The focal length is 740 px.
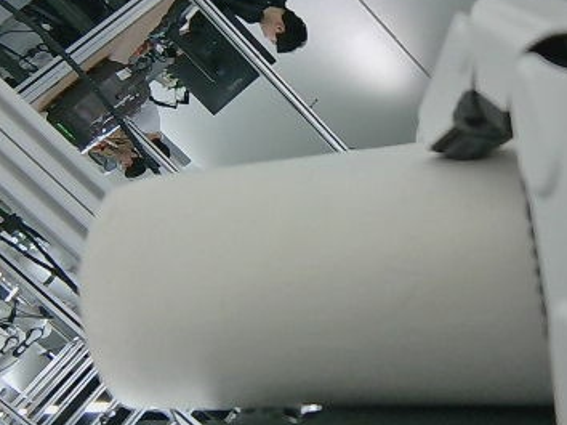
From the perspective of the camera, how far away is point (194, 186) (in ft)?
0.444

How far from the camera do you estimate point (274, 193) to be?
12.7 centimetres

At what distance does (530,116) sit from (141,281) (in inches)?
2.78

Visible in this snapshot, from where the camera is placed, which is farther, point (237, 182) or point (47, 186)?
point (47, 186)

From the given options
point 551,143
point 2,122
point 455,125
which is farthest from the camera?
point 2,122

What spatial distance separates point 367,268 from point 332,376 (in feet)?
0.061

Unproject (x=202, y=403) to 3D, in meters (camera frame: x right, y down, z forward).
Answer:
(-0.014, 0.033, 0.132)

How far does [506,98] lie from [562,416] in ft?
0.138

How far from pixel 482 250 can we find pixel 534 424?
29mm

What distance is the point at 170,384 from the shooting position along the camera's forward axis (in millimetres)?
130

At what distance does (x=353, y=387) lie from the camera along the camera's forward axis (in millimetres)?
120

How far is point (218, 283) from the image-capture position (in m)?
0.123

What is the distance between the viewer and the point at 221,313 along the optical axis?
0.122m

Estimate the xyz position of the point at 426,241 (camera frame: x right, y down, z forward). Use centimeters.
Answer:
(2.2, 0.4, 11.3)

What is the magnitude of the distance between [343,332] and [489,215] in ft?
0.095

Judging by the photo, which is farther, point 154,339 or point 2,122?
point 2,122

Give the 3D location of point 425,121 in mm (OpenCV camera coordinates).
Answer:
(24, -15, 122)

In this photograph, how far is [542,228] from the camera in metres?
0.093

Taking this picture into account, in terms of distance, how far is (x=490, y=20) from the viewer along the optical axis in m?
0.101

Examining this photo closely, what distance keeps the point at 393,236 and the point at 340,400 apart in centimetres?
2.9

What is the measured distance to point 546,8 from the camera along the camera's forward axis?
3.83 inches

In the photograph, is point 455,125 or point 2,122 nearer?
point 455,125

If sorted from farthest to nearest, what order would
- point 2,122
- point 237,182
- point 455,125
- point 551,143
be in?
point 2,122, point 237,182, point 455,125, point 551,143
